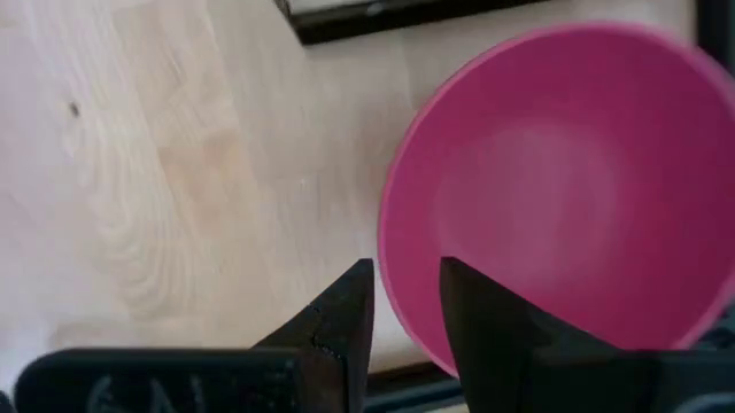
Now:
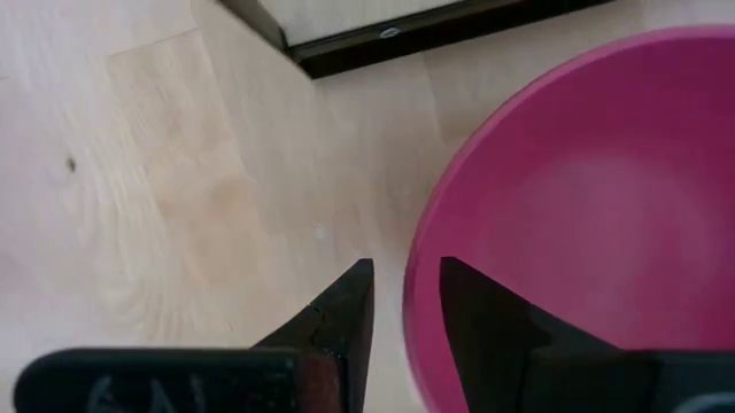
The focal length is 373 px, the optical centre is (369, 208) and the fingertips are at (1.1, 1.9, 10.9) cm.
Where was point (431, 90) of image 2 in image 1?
[406, 64]
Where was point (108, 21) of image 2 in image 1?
out of view
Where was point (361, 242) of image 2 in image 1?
[340, 193]
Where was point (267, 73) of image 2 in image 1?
[263, 38]
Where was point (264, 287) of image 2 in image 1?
[253, 231]
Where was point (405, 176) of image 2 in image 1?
[380, 137]
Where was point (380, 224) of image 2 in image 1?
[357, 177]
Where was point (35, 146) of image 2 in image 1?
[38, 90]
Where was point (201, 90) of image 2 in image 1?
[202, 48]
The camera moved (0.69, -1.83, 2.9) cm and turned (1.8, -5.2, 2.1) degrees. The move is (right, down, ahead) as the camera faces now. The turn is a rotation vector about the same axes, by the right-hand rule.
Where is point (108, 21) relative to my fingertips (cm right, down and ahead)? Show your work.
Match in image 1: out of view, so can't triangulate
Depth by eye ≈ 16.8 cm
Right of the camera ≈ -11.9 cm
Down from the camera ≈ -8.6 cm
Offset = (right, down, depth) − fingertips = (-11.9, -8.6, 16.8) − (1.1, 1.9, 10.9) = (-13.0, -10.5, 5.9) cm
If I closed now, would that point be between the fingertips? no
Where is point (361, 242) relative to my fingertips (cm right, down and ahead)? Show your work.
Match in image 1: (340, 193)
Lens distortion: small
Corrected for the turn = (340, 193) rotated by (-1.8, 5.2, -2.1) degrees = (374, 205)
Parallax in y = 205 − 242 = -37 px
Pixels from centre = 205 − 208 = -3 px
Depth = (focal length × move down − pixels from centre × move ahead) / parallax = (373 × (-1.83) − (-3) × 2.9) / (-37) = (-682.59 − (-8.7)) / (-37) = -673.89 / (-37) = 18.2 cm
Right of the camera = (x − centre x) × depth / focal length = (361 − 369) × 18.2 / 373 = -0.4 cm
Down from the camera = (y − centre y) × depth / focal length = (242 − 208) × 18.2 / 373 = 1.7 cm
Offset = (right, down, depth) − fingertips = (-0.4, 1.7, 18.2) − (1.1, 1.9, 10.9) = (-1.5, -0.2, 7.3) cm
If I closed now, would that point be between the fingertips? no
